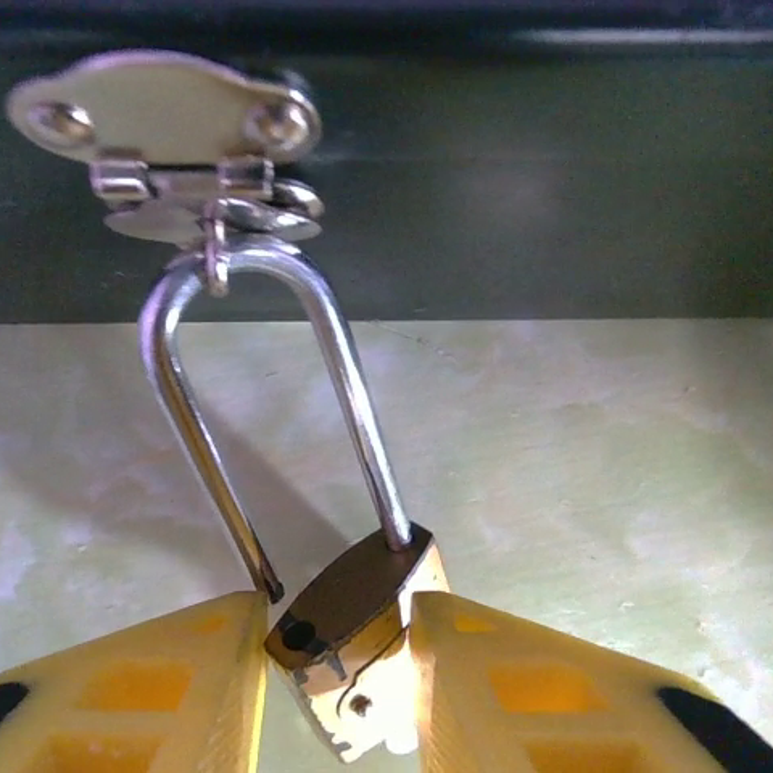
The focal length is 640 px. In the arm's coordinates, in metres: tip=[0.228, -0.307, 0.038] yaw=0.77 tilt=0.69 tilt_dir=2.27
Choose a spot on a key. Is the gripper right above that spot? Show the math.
Key: pixel (359, 722)
Where the gripper would land: (335, 578)
Error right in the picture ≈ 0.005 m
Error up in the picture ≈ -0.021 m
Picture right, in the arm's axes = (cos(yaw), sin(yaw)) = (cos(0.77), sin(0.77)) = (0.718, 0.696)
Picture up, in the arm's axes = (-sin(yaw), cos(yaw)) = (-0.696, 0.718)
Move = error right × picture right + error up × picture up = 0.005 × (0.718, 0.696) + (-0.021) × (-0.696, 0.718) = (0.018, -0.012) m
New position = tip + move = (0.228, -0.307) + (0.018, -0.012) = (0.246, -0.319) m
Distance to move = √(0.018² + (-0.012)²) = 0.022 m
Lined up (within 0.02 m)? 0.022 ≥ 0.02, so no
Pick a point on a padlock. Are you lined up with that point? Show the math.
Padlock: pixel (353, 604)
Where the gripper would land: (335, 578)
Error right in the picture ≈ 0.003 m
Error up in the picture ≈ -0.003 m
Picture right, in the arm's axes = (cos(yaw), sin(yaw)) = (cos(0.77), sin(0.77)) = (0.718, 0.696)
Picture up, in the arm's axes = (-sin(yaw), cos(yaw)) = (-0.696, 0.718)
Move = error right × picture right + error up × picture up = 0.003 × (0.718, 0.696) + (-0.003) × (-0.696, 0.718) = (0.004, 0.000) m
New position = tip + move = (0.228, -0.307) + (0.004, 0.000) = (0.232, -0.307) m
Distance to move = √(0.004² + 0.000²) = 0.004 m
Lined up (within 0.02 m)? 0.004 < 0.02, so yes
